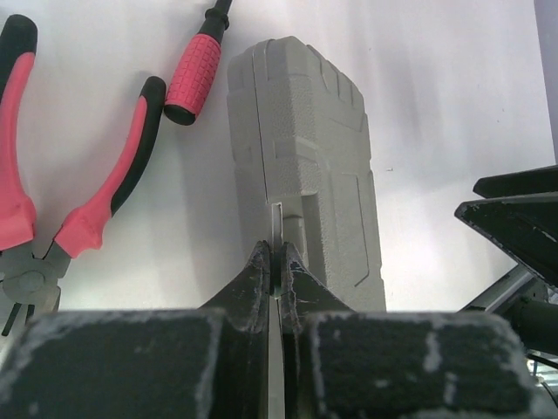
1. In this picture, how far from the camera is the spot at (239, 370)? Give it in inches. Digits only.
2.0
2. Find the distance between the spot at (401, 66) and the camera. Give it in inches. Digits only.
13.6
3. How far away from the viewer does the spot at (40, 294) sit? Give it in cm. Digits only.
15.4
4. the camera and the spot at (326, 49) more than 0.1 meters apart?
Yes
